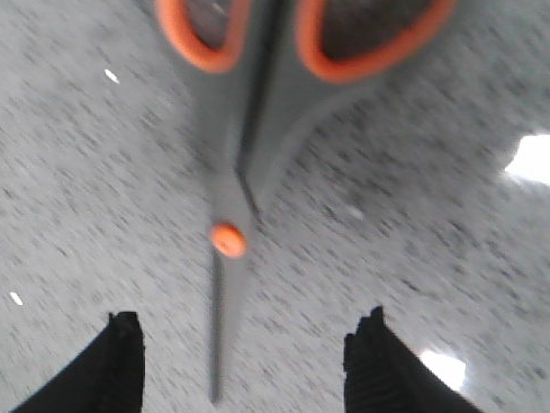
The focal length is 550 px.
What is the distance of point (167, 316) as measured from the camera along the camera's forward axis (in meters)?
0.221

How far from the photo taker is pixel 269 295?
0.198 metres

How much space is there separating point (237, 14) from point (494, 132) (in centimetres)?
7.5

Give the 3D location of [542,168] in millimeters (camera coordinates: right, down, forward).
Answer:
(69, -10, 148)

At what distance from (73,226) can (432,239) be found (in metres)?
0.135

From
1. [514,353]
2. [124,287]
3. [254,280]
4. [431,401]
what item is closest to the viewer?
[431,401]

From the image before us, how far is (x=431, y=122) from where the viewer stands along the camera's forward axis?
0.498 feet

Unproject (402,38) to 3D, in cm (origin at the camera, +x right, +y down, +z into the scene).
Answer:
(3.2, -4.3, 14.3)

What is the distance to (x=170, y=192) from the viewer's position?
0.631ft

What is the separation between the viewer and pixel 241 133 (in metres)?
0.171

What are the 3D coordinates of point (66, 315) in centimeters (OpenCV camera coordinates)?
(-9.2, 4.8, 24.2)

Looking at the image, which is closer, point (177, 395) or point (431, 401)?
point (431, 401)

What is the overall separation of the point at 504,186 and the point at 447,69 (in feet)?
0.117

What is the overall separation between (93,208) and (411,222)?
117 millimetres

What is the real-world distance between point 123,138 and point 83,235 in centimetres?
5.0

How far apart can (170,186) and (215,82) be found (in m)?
0.043

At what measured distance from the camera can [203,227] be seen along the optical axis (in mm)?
195

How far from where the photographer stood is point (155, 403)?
0.249 m

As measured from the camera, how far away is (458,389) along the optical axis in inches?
7.48

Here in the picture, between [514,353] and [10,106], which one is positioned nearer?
[514,353]

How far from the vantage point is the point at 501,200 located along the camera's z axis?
0.156 m

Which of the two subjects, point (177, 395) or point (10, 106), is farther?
point (177, 395)

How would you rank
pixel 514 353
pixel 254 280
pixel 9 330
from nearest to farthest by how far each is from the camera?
pixel 514 353 < pixel 254 280 < pixel 9 330
